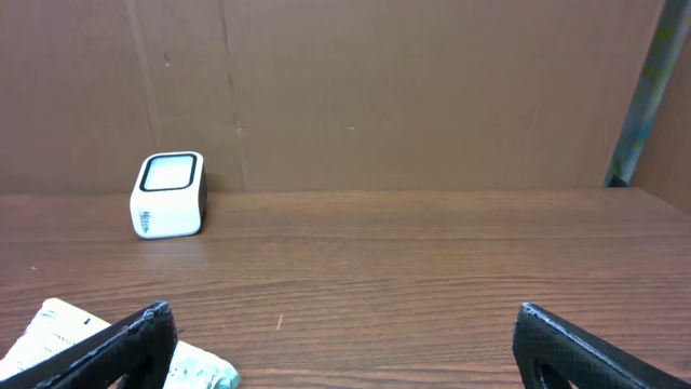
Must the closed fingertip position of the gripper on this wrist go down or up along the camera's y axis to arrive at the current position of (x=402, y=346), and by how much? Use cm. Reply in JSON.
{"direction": "down", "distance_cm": 10.7}

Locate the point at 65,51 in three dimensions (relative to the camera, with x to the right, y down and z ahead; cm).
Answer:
(-44.0, -22.5, 55.0)

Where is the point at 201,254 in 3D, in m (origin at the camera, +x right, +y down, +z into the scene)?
(-0.186, 0.081, 0.460)

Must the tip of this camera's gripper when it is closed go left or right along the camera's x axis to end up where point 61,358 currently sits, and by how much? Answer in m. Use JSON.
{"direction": "left", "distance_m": 0.051}

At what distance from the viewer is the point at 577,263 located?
0.442 m

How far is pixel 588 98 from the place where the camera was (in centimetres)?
59.7

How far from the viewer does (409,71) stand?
57.4cm

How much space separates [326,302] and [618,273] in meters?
0.355

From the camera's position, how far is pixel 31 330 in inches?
10.69

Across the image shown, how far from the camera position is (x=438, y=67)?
571 millimetres

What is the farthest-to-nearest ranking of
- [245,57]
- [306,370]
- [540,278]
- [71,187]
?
[71,187] → [245,57] → [540,278] → [306,370]

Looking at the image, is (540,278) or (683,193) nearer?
(540,278)

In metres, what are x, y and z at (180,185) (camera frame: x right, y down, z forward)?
(-0.232, -0.011, 0.502)

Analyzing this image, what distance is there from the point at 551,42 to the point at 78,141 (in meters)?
0.817

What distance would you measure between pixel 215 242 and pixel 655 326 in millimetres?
513

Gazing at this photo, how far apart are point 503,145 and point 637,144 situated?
250mm

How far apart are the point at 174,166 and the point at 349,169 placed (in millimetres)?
289

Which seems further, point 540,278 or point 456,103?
point 456,103

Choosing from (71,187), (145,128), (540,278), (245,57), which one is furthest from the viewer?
(71,187)

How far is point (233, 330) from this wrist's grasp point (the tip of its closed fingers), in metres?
0.286

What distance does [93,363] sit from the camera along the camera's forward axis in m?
0.065

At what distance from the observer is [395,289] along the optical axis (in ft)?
1.304

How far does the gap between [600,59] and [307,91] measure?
48.7 centimetres

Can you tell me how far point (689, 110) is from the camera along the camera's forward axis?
56.4 cm

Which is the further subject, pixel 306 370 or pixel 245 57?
pixel 245 57

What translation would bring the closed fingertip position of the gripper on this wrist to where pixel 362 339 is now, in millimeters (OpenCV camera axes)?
(19, 104, 235)

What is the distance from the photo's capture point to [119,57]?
1.824 ft
